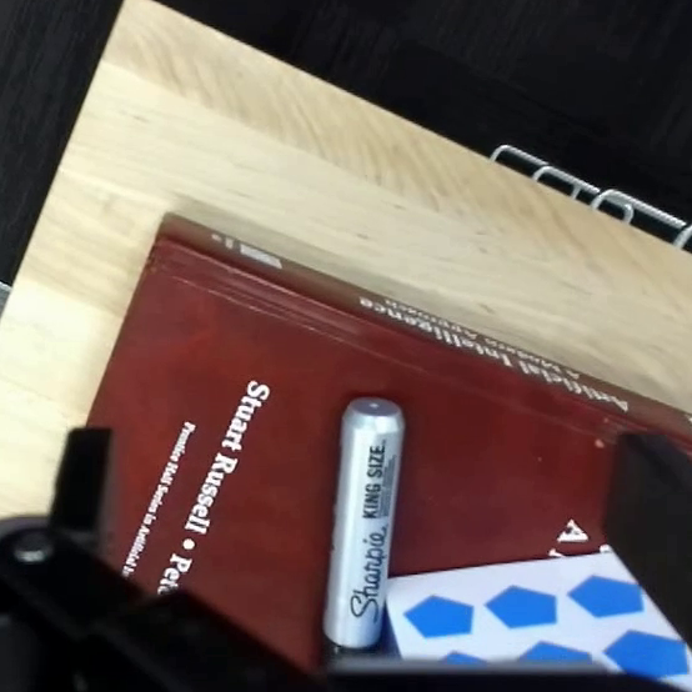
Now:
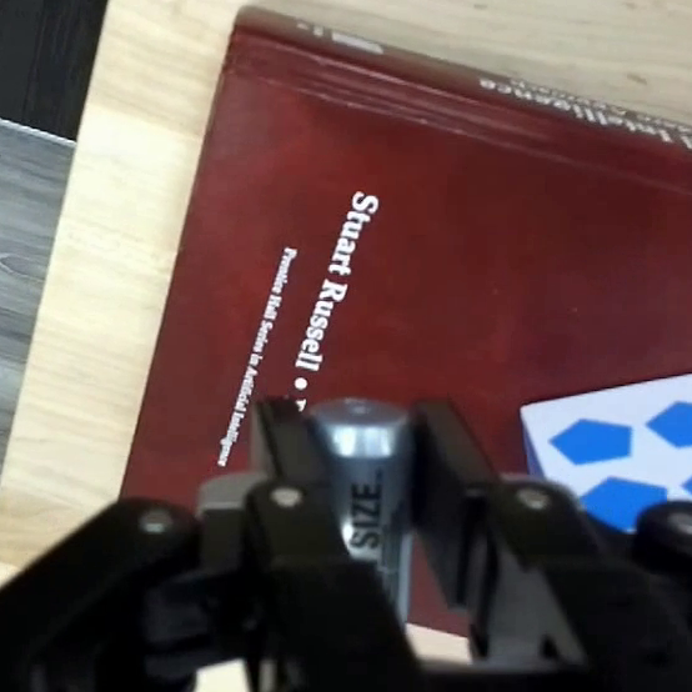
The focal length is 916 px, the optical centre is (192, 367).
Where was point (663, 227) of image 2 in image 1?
[503, 436]
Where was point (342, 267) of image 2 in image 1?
[234, 444]
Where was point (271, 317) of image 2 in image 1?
[167, 482]
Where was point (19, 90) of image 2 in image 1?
out of view
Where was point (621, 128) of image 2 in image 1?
[472, 350]
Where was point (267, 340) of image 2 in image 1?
[162, 502]
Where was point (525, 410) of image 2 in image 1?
[384, 583]
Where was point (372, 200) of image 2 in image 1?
[264, 389]
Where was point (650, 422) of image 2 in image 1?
[488, 603]
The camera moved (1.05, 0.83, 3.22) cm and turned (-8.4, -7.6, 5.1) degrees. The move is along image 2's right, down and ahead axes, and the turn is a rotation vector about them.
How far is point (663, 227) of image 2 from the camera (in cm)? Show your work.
Match in image 1: (503, 436)
Lens distortion: small
Corrected for the turn = (503, 436) rotated by (8.4, 7.6, -5.1) degrees = (646, 266)
Shift in y = 266 - 227 = 39 px
Pixels from centre = 266 - 367 = -101 px
Depth = (focal length * move down - pixels from centre * move ahead) / shift = (916 * 0.83 - (-101) * 3.22) / 39 = (760.28 - (-325.22)) / 39 = 1085.5 / 39 = 27.8 cm
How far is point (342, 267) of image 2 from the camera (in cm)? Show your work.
Match in image 1: (234, 444)
Lens distortion: small
Corrected for the turn = (234, 444) rotated by (8.4, 7.6, -5.1) degrees = (358, 300)
Shift in y = 300 - 267 = 33 px
Pixels from centre = 300 - 367 = -67 px
Depth = (focal length * move down - pixels from centre * move ahead) / shift = (916 * 0.83 - (-67) * 3.22) / 33 = (760.28 - (-215.74)) / 33 = 976.02 / 33 = 29.6 cm
